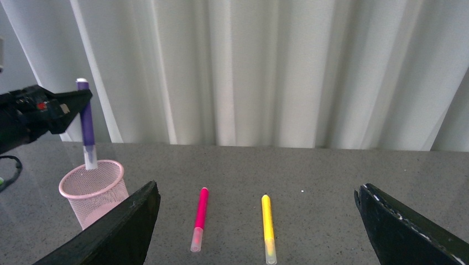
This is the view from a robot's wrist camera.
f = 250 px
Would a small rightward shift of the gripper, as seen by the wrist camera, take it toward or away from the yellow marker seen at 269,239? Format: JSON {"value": "toward"}
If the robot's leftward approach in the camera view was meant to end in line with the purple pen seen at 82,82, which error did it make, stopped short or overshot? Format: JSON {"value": "stopped short"}
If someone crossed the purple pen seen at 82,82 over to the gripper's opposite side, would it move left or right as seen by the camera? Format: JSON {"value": "right"}
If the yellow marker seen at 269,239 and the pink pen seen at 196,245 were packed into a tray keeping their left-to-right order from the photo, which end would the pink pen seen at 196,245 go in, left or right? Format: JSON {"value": "left"}
